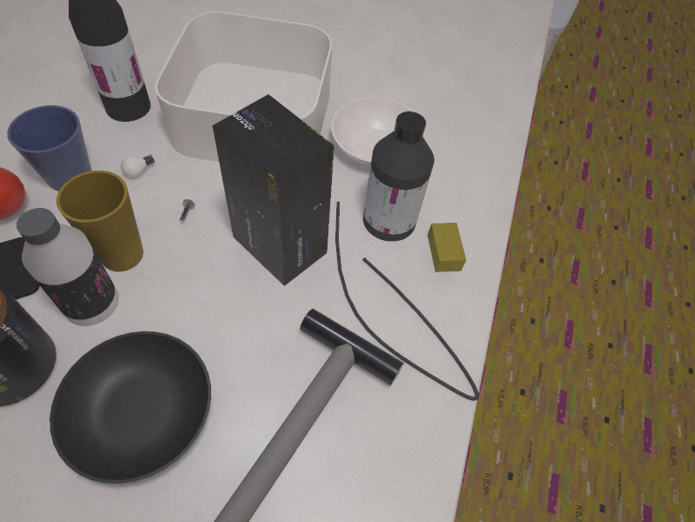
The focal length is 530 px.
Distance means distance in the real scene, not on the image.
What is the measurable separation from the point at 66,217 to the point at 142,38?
0.440m

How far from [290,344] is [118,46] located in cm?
41.1

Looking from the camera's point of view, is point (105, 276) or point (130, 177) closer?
point (105, 276)

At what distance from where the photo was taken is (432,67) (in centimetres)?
82.9

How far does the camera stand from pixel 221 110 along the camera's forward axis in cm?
73.9

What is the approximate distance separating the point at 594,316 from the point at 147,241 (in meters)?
1.208

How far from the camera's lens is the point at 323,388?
50.8 cm

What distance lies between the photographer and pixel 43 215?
45.4 cm

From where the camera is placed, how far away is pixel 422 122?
52.6 centimetres

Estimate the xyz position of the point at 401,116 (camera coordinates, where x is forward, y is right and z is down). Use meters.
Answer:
(0.529, 0.054, -0.144)

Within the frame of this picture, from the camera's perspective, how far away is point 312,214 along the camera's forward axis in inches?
20.98

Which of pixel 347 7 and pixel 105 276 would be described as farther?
pixel 347 7

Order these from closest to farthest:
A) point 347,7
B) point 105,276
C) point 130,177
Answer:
1. point 105,276
2. point 130,177
3. point 347,7

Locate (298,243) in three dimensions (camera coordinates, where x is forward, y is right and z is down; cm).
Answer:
(55.1, -5.1, -1.9)

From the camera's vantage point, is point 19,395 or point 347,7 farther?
point 347,7

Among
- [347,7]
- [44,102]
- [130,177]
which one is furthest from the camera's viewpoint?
[347,7]

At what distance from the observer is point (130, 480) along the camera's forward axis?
44.9cm

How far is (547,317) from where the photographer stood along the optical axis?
1.402 metres

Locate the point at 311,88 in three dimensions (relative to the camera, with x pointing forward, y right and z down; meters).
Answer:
(0.777, -0.053, -0.253)

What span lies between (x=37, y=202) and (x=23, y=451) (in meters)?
0.297

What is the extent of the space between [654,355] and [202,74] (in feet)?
4.162

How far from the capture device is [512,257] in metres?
1.500

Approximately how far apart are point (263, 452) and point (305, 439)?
4.6cm
